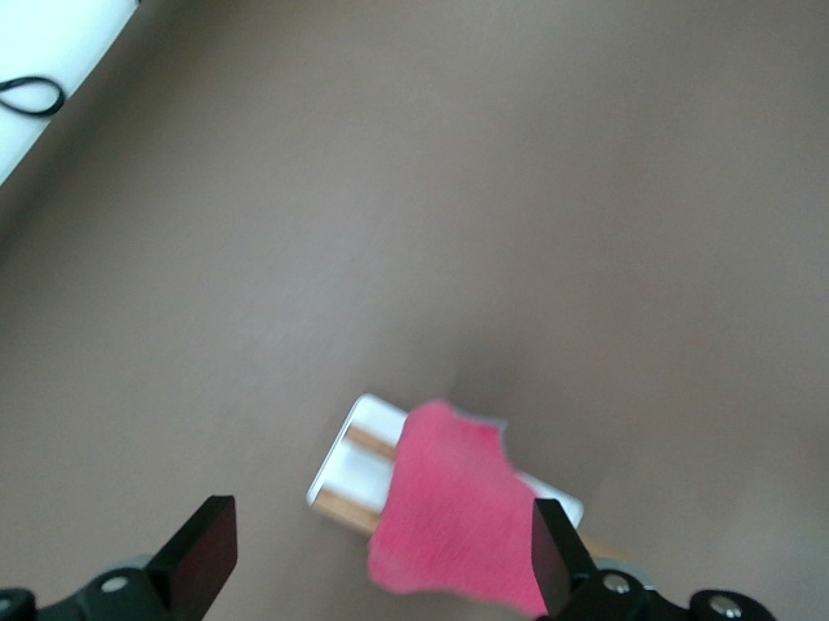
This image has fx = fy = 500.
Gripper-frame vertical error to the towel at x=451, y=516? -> 82 millimeters down
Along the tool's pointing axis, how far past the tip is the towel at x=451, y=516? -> 155 millimeters
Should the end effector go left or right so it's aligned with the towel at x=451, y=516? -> right
